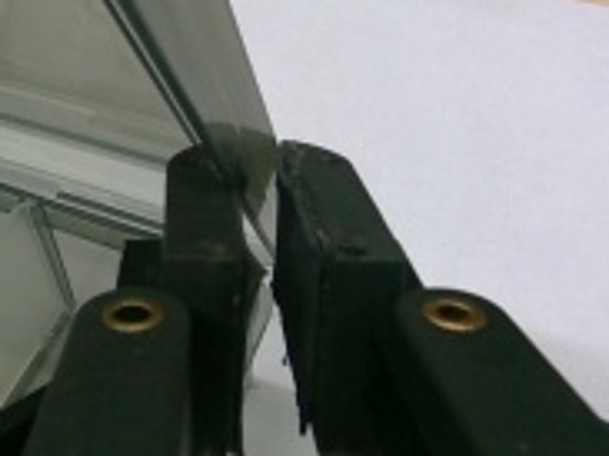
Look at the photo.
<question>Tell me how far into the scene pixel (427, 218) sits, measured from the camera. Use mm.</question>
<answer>195 mm, roughly.</answer>
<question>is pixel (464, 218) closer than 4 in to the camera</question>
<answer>No.</answer>
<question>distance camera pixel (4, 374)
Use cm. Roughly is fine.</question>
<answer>The camera is 13 cm from pixel (4, 374).</answer>
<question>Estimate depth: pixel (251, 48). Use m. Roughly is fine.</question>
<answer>Estimated at 0.23 m.</answer>
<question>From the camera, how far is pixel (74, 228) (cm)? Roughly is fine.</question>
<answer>Approximately 13 cm.</answer>
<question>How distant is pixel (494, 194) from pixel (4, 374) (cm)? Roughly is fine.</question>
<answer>Roughly 13 cm.</answer>
